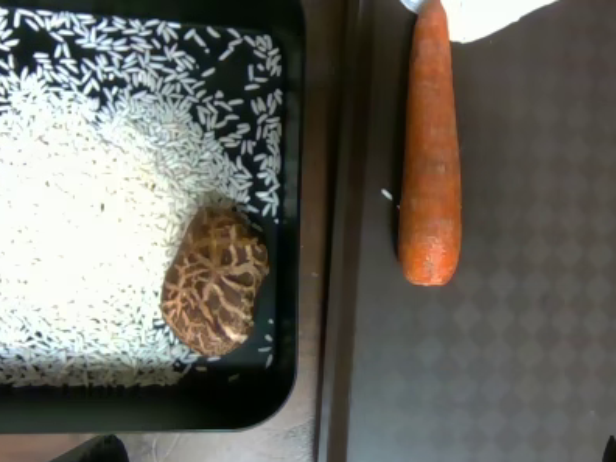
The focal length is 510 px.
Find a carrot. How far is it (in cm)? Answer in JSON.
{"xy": [430, 248], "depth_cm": 22.4}
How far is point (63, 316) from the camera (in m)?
0.224
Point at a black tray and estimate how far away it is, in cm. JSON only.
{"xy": [226, 397], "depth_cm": 23.4}
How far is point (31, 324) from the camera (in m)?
0.223
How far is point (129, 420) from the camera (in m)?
0.222
